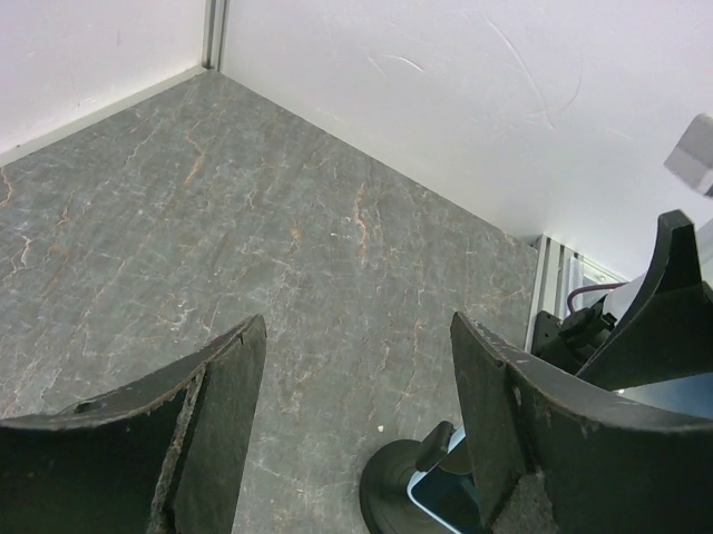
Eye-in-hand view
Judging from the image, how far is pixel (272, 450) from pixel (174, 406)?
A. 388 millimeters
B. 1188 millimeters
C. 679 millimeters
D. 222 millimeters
A.
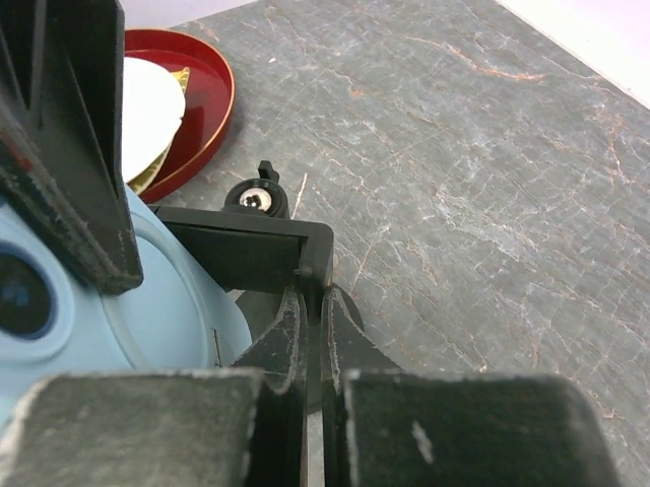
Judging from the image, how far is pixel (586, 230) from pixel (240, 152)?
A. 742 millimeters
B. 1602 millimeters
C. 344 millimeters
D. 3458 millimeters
C.
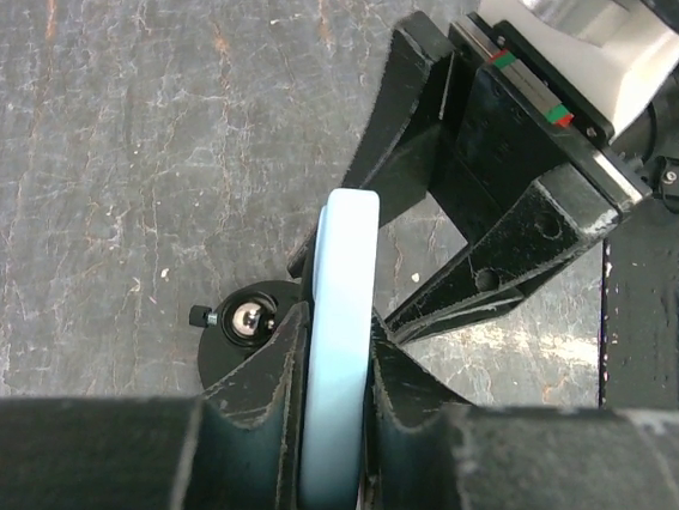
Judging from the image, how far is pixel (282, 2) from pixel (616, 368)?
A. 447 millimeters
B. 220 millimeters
A.
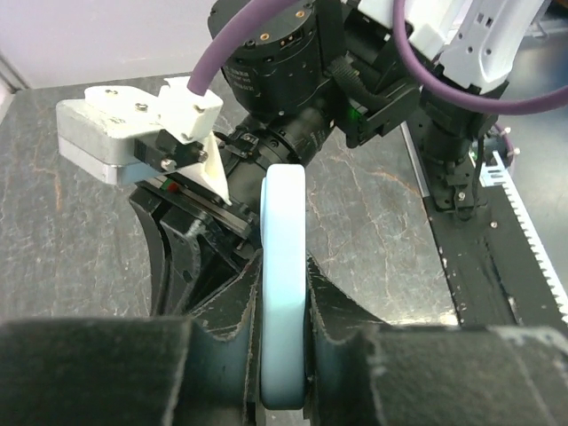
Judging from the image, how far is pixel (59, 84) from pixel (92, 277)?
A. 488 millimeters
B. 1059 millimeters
A.
